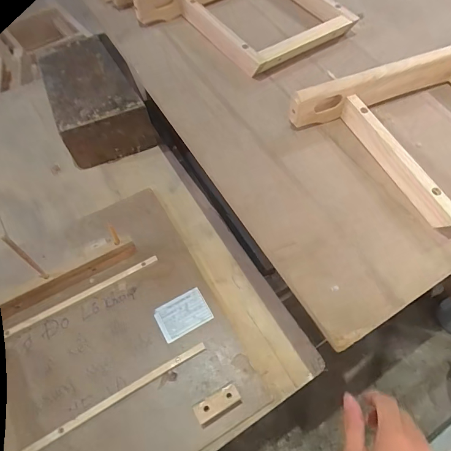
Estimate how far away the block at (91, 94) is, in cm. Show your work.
Opposite edges: (68, 41), (119, 159)
Real size ~ 33.7 cm
Apparent size = sqrt((119 - 68)**2 + (159 - 41)**2) = 129 px
Focal length ~ 360 px
Distance = focal length * real size / apparent size = 360 * 33.7 / 129 = 94.0 cm
